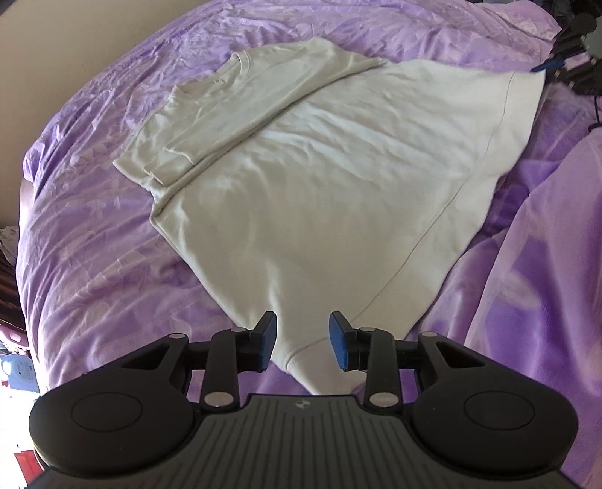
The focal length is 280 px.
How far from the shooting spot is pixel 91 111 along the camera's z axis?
0.553m

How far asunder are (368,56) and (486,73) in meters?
0.240

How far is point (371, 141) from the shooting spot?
0.322 meters

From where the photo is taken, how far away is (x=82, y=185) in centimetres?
40.0

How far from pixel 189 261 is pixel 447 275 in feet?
0.809

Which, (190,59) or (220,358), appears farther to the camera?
(190,59)

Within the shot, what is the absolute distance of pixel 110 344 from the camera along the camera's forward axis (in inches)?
8.27

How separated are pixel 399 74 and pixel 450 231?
0.318 meters

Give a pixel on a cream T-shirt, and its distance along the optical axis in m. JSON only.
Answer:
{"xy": [320, 180], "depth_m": 0.311}

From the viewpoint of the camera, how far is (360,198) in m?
0.291

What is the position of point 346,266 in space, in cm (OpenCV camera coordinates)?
(4.1, 1.4, 25.5)

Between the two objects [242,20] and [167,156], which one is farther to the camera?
[242,20]

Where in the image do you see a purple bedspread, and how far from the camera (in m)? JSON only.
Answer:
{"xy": [94, 245], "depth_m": 0.313}

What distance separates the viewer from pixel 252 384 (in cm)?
19.3

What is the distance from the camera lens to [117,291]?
25.6cm

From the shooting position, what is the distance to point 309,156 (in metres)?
0.332

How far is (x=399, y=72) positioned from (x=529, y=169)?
0.289m

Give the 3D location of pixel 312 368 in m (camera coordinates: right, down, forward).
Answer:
(0.007, 0.082, 0.185)

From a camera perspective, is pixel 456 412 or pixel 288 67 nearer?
pixel 456 412
